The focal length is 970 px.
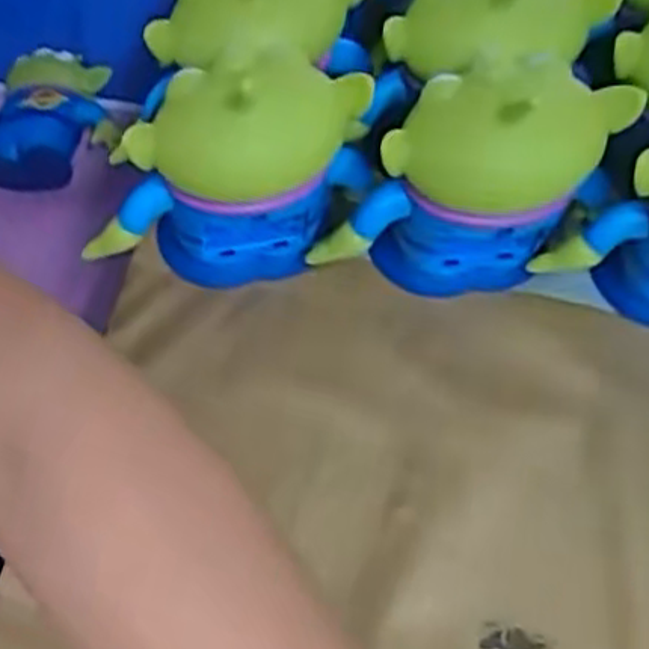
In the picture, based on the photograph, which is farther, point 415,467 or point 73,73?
point 73,73

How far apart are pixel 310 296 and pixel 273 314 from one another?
22 millimetres

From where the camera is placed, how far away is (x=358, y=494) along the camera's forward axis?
455mm

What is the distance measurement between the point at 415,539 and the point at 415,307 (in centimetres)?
13.7

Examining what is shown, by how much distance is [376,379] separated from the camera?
490mm

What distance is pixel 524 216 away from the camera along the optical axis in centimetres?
45.9

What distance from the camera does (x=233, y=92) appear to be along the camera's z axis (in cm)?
43.7

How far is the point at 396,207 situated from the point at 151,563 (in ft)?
0.876

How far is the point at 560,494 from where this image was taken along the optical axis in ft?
1.504

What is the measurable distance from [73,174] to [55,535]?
28.54 inches

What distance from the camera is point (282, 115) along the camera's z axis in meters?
0.444

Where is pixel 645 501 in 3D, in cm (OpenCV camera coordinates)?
(14.6, 8.1, 46.3)

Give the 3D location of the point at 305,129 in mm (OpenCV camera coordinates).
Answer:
(-9, -89, 445)

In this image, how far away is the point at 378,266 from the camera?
53.1cm

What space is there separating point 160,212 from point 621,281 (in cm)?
23.4

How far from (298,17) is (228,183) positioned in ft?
0.659

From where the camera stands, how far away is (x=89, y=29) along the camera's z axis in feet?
3.310

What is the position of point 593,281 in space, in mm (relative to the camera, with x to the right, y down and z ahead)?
(135, -22, 508)

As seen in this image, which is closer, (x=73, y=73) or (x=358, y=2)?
(x=358, y=2)

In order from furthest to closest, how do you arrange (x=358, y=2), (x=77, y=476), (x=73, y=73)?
(x=73, y=73) > (x=358, y=2) > (x=77, y=476)

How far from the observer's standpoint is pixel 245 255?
0.523m

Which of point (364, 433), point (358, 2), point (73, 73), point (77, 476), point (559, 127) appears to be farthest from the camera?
point (73, 73)
